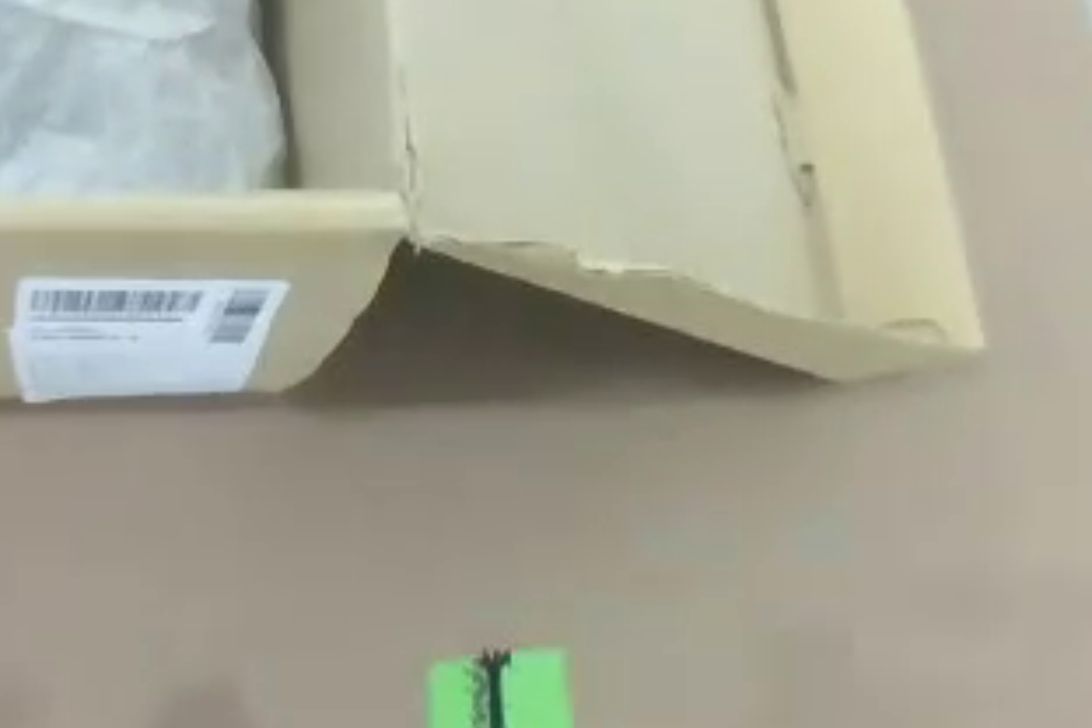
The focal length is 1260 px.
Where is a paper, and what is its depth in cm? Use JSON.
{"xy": [92, 337], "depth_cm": 24.0}
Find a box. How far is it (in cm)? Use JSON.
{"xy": [589, 29], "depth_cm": 28.5}
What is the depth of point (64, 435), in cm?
29.7
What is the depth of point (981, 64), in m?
0.43
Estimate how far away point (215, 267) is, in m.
0.22
